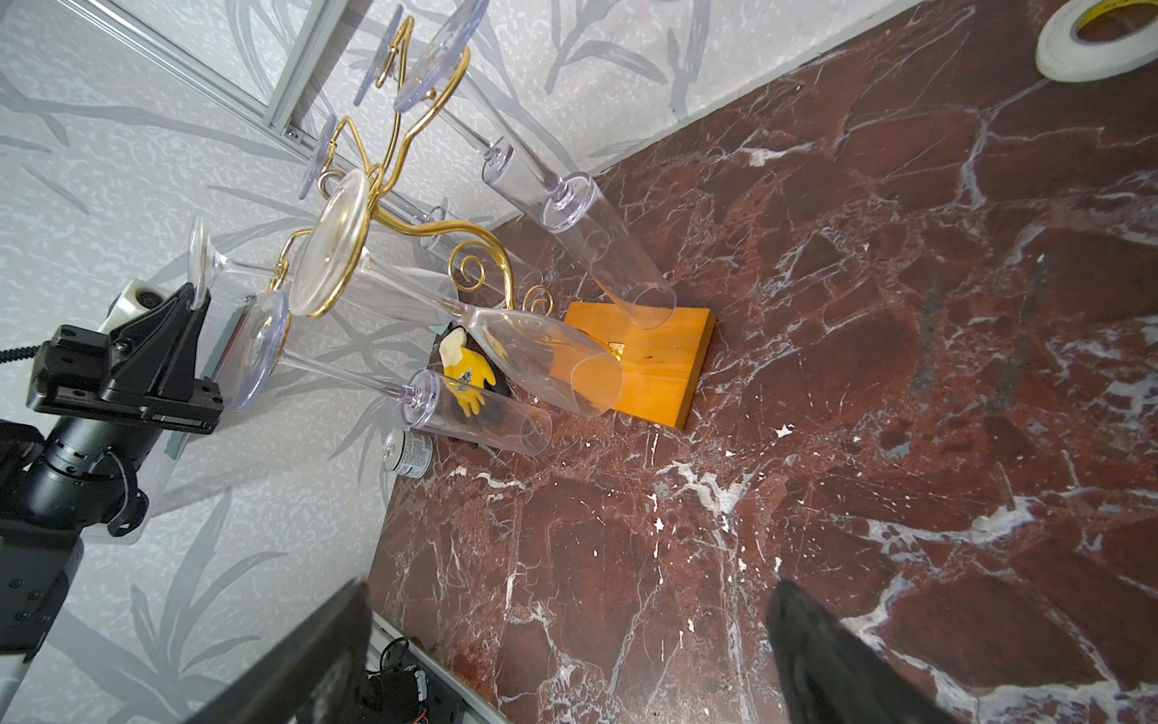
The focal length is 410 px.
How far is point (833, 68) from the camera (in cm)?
43.0
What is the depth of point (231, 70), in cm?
65.9
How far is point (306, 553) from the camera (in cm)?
74.7
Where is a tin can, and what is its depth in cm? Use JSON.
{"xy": [408, 450], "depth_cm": 70.3}
